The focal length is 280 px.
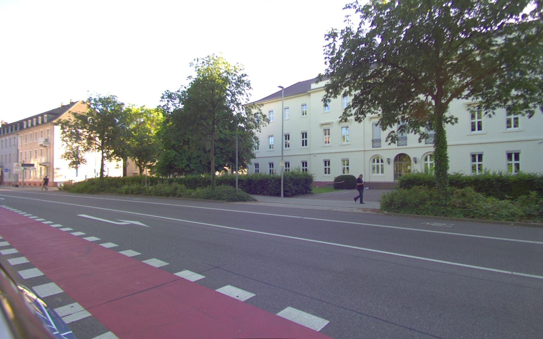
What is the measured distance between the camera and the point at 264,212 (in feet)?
40.6

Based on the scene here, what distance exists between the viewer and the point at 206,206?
15208mm

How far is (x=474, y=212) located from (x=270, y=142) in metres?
35.3

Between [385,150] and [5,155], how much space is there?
80.7 meters

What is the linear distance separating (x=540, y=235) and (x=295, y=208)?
930 centimetres

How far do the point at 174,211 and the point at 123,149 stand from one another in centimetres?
2125

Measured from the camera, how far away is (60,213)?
11.9m

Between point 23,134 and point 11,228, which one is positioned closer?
point 11,228

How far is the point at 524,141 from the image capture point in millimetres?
24515

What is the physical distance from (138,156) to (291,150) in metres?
22.3

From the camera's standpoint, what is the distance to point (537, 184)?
43.6ft

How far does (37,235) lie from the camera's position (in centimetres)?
720

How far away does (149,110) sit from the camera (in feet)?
150

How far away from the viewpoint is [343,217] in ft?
35.7

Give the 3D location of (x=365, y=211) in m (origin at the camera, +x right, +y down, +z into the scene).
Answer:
(4.44, 1.90, 12.76)

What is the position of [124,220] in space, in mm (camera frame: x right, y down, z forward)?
(-4882, 1737, 9676)

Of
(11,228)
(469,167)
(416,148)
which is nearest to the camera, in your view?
(11,228)

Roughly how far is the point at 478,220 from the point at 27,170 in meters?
62.3

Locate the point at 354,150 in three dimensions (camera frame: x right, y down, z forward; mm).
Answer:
(10636, -2094, 34560)

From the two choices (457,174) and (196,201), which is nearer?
(457,174)

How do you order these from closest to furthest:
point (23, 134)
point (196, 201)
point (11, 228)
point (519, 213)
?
1. point (11, 228)
2. point (519, 213)
3. point (196, 201)
4. point (23, 134)

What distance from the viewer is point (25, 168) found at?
159 feet
